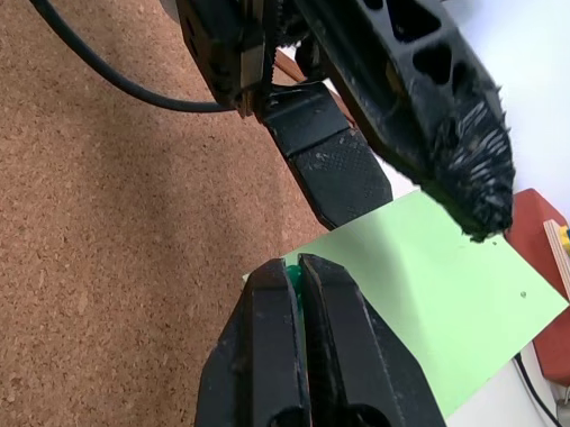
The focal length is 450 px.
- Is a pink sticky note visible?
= no
